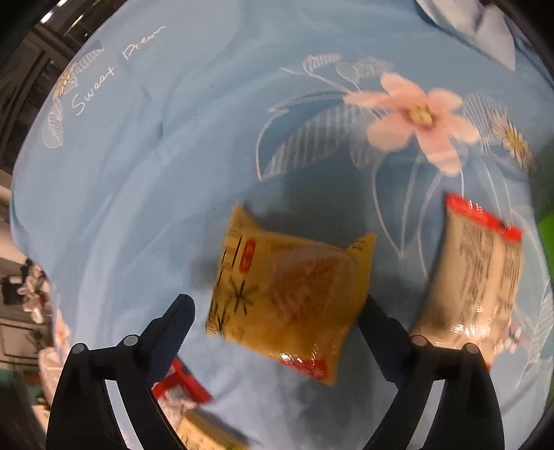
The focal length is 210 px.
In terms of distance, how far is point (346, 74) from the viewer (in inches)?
5.95

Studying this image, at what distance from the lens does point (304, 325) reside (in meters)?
0.088

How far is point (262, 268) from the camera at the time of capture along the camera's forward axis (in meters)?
0.104

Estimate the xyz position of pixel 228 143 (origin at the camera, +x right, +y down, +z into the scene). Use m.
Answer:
(-0.042, -0.082, 0.172)

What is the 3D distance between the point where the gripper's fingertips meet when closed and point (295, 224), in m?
0.046

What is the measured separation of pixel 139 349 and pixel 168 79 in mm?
300

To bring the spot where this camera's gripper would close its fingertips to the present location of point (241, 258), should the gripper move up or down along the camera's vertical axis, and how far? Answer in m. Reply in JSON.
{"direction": "up", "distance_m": 0.025}

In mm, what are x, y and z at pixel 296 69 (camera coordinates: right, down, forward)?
(22, -174, 171)

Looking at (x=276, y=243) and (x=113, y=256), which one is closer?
(x=276, y=243)

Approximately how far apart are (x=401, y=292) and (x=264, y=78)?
0.752 ft

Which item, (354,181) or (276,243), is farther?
(354,181)

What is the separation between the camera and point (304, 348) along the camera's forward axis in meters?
0.085

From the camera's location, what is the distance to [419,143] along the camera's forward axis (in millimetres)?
117

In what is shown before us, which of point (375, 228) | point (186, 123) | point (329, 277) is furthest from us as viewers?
point (186, 123)

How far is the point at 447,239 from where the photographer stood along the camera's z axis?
91 mm

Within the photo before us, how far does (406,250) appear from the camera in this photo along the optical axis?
0.360 feet

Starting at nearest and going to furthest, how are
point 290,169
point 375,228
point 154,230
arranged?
point 375,228 → point 290,169 → point 154,230

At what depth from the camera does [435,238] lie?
0.104 m

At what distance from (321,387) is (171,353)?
0.090 meters

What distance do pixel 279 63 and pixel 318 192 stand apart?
17.0 centimetres

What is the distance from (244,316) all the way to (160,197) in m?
0.151

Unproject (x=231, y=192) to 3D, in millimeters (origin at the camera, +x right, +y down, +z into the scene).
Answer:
(-34, -33, 159)

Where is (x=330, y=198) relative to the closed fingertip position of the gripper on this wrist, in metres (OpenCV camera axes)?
(0.034, -0.061, 0.003)

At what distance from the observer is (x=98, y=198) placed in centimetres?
23.2

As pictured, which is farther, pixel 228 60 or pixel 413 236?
pixel 228 60

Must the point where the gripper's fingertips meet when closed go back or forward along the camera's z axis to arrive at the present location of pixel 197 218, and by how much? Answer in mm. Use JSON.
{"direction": "forward", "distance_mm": 34}

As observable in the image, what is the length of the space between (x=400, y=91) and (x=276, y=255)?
0.176 metres
